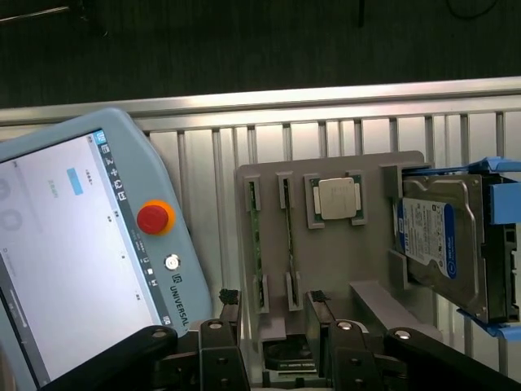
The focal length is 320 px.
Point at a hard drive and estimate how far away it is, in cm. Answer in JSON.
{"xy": [458, 252], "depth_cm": 23.7}
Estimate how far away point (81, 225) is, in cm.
33.8
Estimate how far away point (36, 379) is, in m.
0.347
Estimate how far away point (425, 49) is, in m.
1.185
